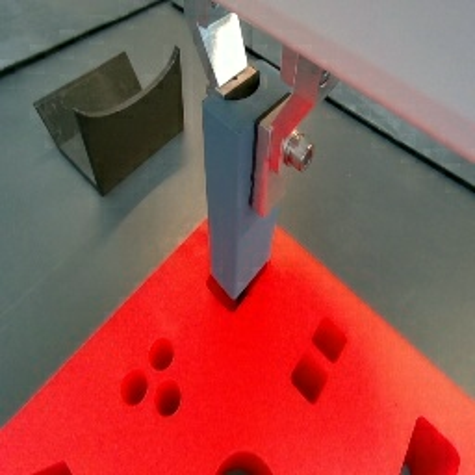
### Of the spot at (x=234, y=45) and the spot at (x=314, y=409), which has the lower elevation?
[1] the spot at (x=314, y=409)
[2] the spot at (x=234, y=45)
1

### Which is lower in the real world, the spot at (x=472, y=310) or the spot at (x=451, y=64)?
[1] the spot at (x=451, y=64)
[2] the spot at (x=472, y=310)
2

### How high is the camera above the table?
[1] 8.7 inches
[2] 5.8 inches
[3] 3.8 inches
1

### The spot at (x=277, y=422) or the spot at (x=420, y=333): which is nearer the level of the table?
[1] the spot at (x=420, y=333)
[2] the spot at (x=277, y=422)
1

